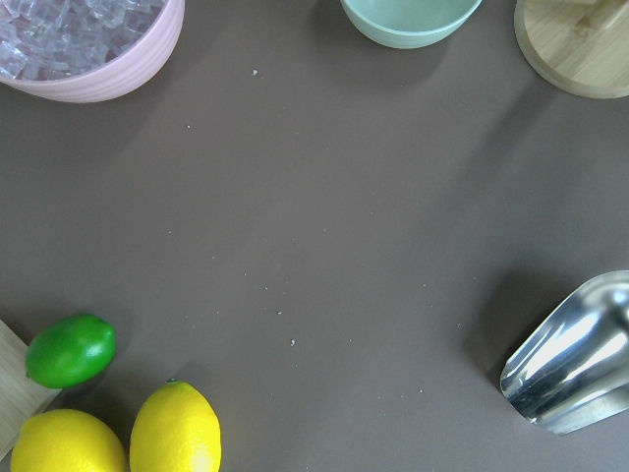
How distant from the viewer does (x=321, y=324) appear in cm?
39.2

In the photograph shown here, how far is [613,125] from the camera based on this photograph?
1.365 ft

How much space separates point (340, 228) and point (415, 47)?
0.580ft

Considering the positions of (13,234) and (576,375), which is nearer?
(576,375)

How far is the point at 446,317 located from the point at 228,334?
0.188 metres

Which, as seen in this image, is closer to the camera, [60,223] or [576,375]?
[576,375]

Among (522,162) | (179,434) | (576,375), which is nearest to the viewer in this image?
(179,434)

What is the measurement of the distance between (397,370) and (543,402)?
11.6cm

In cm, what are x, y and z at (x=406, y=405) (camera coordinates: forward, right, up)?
(37.7, 7.5, -14.2)

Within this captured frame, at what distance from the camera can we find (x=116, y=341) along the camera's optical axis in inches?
15.55

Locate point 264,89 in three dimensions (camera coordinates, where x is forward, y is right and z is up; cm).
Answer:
(43.4, -4.9, 13.8)

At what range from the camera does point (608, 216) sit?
0.400 meters

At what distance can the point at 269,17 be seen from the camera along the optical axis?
44.9cm

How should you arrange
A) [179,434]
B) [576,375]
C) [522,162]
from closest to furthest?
[179,434]
[576,375]
[522,162]

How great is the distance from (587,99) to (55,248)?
0.508 metres

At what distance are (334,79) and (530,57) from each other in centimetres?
18.5

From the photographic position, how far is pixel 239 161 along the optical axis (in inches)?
16.59

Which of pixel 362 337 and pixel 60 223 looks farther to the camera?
pixel 60 223

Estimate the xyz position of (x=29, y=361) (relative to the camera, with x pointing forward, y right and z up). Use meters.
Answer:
(0.352, -0.222, -0.098)

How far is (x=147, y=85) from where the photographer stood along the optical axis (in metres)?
0.439

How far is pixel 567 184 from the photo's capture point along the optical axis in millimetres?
407

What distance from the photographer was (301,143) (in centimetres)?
42.3

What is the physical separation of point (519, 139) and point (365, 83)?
0.497 feet
